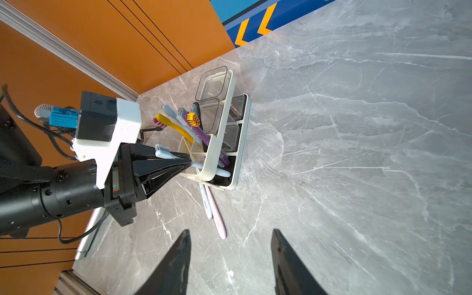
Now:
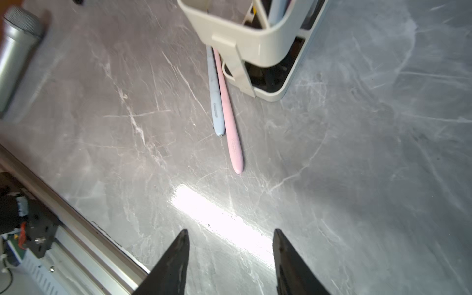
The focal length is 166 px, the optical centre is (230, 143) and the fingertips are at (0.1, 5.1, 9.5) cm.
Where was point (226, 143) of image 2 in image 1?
[214, 222]
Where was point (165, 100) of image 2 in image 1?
[180, 208]
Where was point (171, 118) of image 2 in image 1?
[185, 217]
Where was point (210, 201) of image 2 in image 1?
[213, 266]
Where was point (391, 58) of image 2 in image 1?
[277, 150]
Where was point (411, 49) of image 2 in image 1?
[283, 143]
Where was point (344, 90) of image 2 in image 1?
[263, 171]
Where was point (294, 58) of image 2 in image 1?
[234, 165]
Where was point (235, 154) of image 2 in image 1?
[220, 227]
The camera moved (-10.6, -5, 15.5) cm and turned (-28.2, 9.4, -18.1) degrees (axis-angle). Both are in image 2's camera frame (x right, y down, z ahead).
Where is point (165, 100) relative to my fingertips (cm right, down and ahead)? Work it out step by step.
Same point in image 1: (180, 208)
Lens distortion: small
With the camera's turn undone = (180, 208) rotated by (28.2, -9.4, 18.1) degrees = (146, 102)
Disparity in x = 146 - 165 = -19 px
Pixels from centre = 146 - 230 = -84 px
Depth = (focal length · move right - pixels from centre · move ahead) / disparity = (166 · (-10.6) - (-84) · 15.5) / (-19) = (-1759.6 - (-1302)) / (-19) = -457.6 / (-19) = 24.1 cm
Right of the camera ≈ -9.5 cm
Down from the camera ≈ -5.9 cm
Offset = (right, down, depth) - fingertips = (-9.5, -5.9, 24.1) - (0.1, 5.1, 9.5) = (-9.6, -11.0, 14.6) cm
Between the fingers? no
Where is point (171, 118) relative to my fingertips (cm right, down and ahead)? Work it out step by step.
Same point in image 1: (185, 217)
Lens distortion: small
With the camera's turn undone = (185, 217) rotated by (28.2, -9.4, 18.1) degrees = (150, 112)
Disparity in x = 150 - 171 = -21 px
Pixels from centre = 150 - 230 = -80 px
Depth = (focal length · move right - pixels from centre · move ahead) / disparity = (166 · (-10.6) - (-80) · 15.5) / (-21) = (-1759.6 - (-1240)) / (-21) = -519.6 / (-21) = 24.7 cm
Right of the camera = (x - centre x) · depth / focal length = (171 - 230) · 24.7 / 166 = -8.8 cm
Down from the camera = (y - centre y) · depth / focal length = (118 - 143) · 24.7 / 166 = -3.7 cm
Offset = (right, down, depth) - fingertips = (-8.8, -3.7, 24.7) - (0.1, 5.1, 9.5) = (-8.9, -8.8, 15.2) cm
Between the fingers? no
